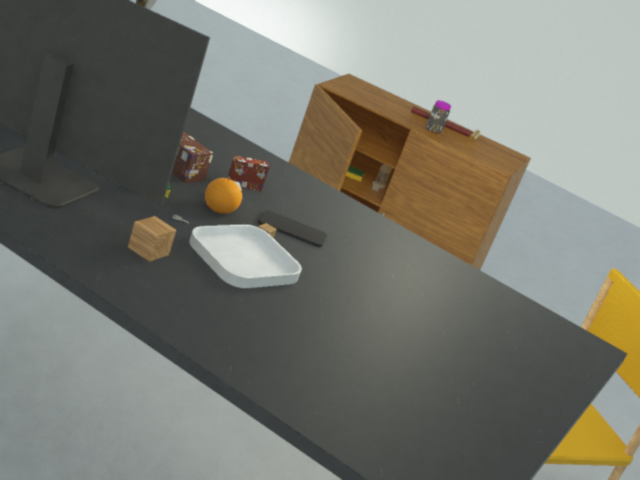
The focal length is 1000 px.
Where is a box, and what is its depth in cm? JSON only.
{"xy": [248, 172], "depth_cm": 242.8}
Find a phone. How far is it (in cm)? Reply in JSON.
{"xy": [293, 228], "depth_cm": 232.0}
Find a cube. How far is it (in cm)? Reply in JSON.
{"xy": [151, 238], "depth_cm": 197.2}
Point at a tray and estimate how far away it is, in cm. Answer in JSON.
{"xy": [245, 256], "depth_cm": 213.3}
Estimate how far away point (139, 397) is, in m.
3.149
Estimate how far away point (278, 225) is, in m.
2.308
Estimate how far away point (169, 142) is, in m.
1.984
